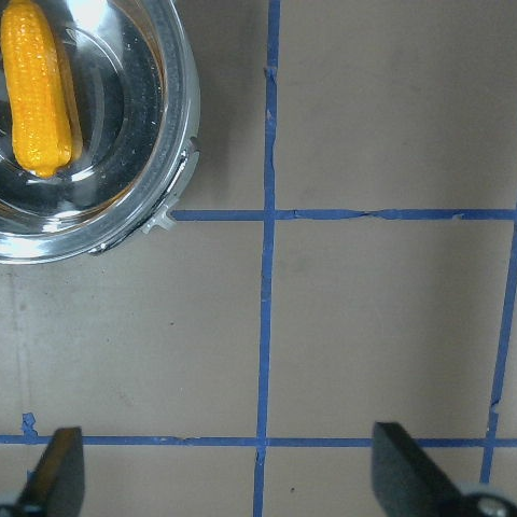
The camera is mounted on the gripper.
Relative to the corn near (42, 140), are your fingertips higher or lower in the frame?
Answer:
In the frame, the fingertips appear lower than the corn near (42, 140).
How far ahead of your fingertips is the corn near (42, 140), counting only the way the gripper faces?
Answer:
Roughly 24.6 centimetres.
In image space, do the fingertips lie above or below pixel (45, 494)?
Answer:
In the camera image, the fingertips are above pixel (45, 494).
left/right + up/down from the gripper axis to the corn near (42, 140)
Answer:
The gripper should go 12.7 centimetres to the left and 12.9 centimetres up.
